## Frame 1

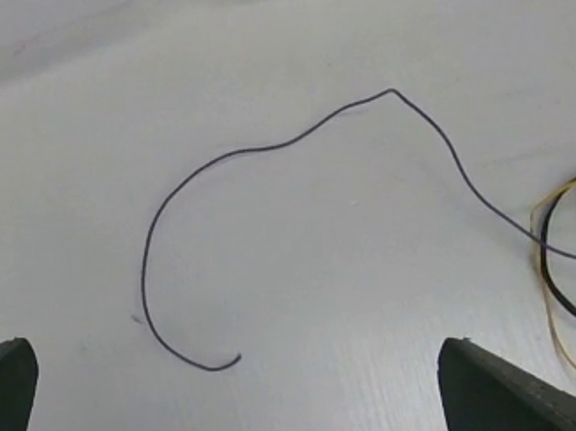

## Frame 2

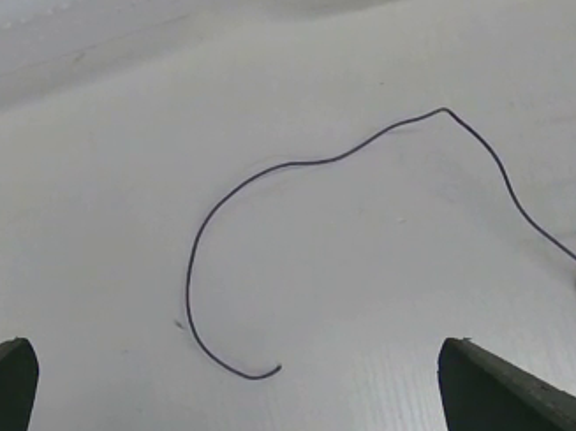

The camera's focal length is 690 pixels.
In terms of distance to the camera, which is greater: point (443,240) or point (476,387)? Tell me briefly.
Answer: Point (443,240), by depth.
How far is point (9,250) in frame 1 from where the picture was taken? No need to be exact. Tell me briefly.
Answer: It's about 38 cm away.
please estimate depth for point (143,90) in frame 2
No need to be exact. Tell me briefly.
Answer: 42 cm or so.
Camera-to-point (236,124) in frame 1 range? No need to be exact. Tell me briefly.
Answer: It's 40 cm away.
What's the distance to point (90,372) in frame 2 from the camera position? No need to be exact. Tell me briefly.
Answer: 36 cm.
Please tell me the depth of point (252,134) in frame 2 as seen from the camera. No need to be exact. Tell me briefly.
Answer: Point (252,134) in frame 2 sits about 41 cm away.
